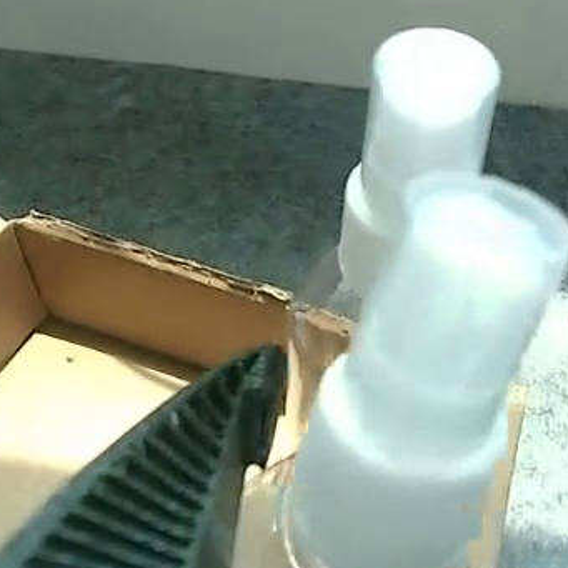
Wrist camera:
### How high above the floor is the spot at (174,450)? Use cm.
10.7

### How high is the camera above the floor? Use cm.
19.7

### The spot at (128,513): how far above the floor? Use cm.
11.2

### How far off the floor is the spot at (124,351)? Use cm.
0.0

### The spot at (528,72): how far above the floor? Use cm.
1.7

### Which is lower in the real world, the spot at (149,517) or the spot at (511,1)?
spot at (511,1)

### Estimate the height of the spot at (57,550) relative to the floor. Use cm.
11.4

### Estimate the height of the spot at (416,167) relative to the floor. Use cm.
13.4

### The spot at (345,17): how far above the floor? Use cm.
3.4

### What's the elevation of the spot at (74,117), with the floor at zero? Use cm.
0.0

